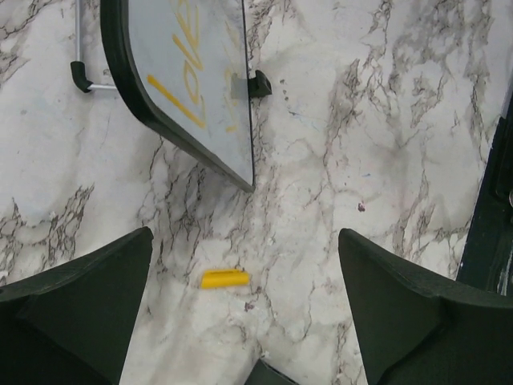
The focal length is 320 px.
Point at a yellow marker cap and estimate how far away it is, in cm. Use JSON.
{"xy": [225, 278], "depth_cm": 27.1}
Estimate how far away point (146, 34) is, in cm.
9.2
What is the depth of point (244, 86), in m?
0.272
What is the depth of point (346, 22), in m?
0.359
